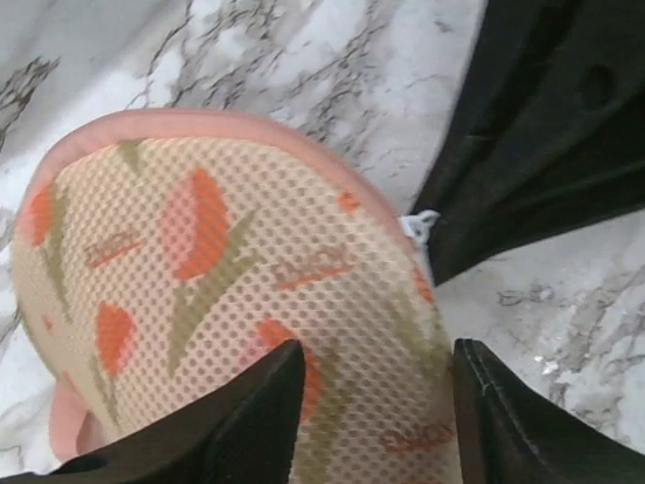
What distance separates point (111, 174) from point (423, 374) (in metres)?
0.10

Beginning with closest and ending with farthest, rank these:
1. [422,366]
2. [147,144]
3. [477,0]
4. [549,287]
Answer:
1. [422,366]
2. [147,144]
3. [549,287]
4. [477,0]

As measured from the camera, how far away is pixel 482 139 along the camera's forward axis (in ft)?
0.46

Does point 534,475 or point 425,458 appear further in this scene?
point 425,458

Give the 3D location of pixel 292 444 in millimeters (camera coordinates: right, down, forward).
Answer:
(-7, 46, 135)

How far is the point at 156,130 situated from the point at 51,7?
20.8 cm

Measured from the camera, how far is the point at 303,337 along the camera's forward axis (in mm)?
150

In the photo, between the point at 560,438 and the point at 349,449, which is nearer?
the point at 560,438

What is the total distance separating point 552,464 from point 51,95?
0.32 meters

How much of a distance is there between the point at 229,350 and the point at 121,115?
2.91 inches

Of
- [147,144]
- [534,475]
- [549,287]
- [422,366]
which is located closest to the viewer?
[534,475]

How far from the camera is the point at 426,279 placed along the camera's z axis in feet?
0.49

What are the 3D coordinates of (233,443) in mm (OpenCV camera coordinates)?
(-13, 30, 91)

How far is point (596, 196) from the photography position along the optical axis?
0.517ft

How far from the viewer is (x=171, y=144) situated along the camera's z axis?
0.17 metres

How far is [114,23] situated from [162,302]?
0.21 metres

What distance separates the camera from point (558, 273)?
295mm

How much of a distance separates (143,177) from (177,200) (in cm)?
1.3

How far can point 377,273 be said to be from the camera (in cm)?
14.5

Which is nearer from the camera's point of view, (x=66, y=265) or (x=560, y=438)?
(x=560, y=438)

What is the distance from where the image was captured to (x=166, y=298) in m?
0.17

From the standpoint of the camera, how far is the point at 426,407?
5.84 inches

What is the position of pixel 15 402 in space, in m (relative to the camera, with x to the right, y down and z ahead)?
(-0.147, 0.078, 0.304)
